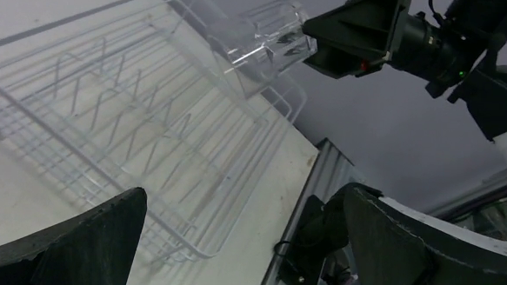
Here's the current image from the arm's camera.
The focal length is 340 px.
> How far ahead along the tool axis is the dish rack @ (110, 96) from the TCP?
32.5 centimetres or so.
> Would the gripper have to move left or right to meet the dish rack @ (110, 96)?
The answer is left.
